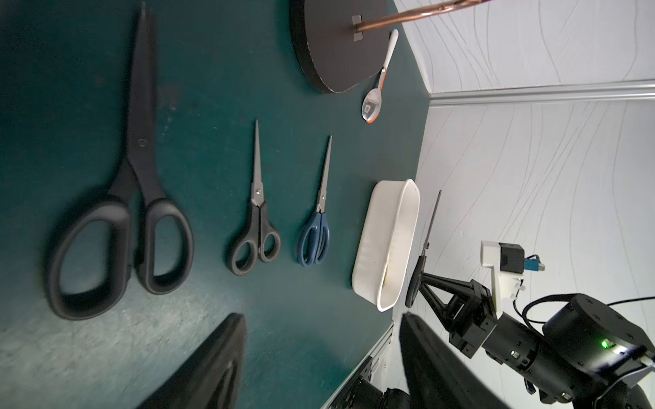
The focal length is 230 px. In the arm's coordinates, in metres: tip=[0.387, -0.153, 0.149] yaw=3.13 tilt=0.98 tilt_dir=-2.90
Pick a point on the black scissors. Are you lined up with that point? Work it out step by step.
Black scissors: pixel (83, 305)
Where the gripper would land if lowered straight down: (172, 241)
Error right in the image: about -0.052 m
Error up in the image: about -0.017 m
Image right, in the arm's axes = (cos(yaw), sin(yaw)) = (cos(3.13), sin(3.13)) = (-1.000, 0.012)
Image up, in the arm's axes = (-sin(yaw), cos(yaw)) = (-0.012, -1.000)
Move = error right * image right + error up * image up = -0.052 * (-1.000, 0.012) + (-0.017) * (-0.012, -1.000) = (0.052, 0.016) m
Goal = tip + move = (0.387, -0.153) + (0.052, 0.016) = (0.439, -0.137) m
Distance to move = sqrt(0.052^2 + 0.016^2) = 0.054 m
Lined up (within 0.02 m)? 0.054 >= 0.02, so no
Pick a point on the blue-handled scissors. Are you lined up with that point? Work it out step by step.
Blue-handled scissors: pixel (315, 233)
Where the gripper would land if lowered straight down: (172, 241)
Error right in the image: about 0.163 m
Error up in the image: about -0.050 m (measured parallel to the ground, though from here the point appears above the landing spot)
Image right, in the arm's axes = (cos(yaw), sin(yaw)) = (cos(3.13), sin(3.13)) = (-1.000, 0.012)
Image up, in the arm's axes = (-sin(yaw), cos(yaw)) = (-0.012, -1.000)
Move = error right * image right + error up * image up = 0.163 * (-1.000, 0.012) + (-0.050) * (-0.012, -1.000) = (-0.162, 0.052) m
Goal = tip + move = (0.387, -0.153) + (-0.162, 0.052) = (0.225, -0.101) m
Distance to move = sqrt((-0.162)^2 + 0.052^2) = 0.170 m
Lined up (within 0.02 m)? 0.170 >= 0.02, so no
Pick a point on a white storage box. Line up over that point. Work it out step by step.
White storage box: pixel (392, 215)
Where the gripper would land if lowered straight down: (172, 241)
Error right in the image: about 0.344 m
Error up in the image: about -0.069 m (measured parallel to the ground, though from here the point appears above the landing spot)
Image right, in the arm's axes = (cos(yaw), sin(yaw)) = (cos(3.13), sin(3.13)) = (-1.000, 0.012)
Image up, in the arm's axes = (-sin(yaw), cos(yaw)) = (-0.012, -1.000)
Move = error right * image right + error up * image up = 0.344 * (-1.000, 0.012) + (-0.069) * (-0.012, -1.000) = (-0.343, 0.073) m
Goal = tip + move = (0.387, -0.153) + (-0.343, 0.073) = (0.044, -0.080) m
Distance to move = sqrt((-0.343)^2 + 0.073^2) = 0.351 m
Lined up before the move (within 0.02 m)? 0.351 >= 0.02, so no
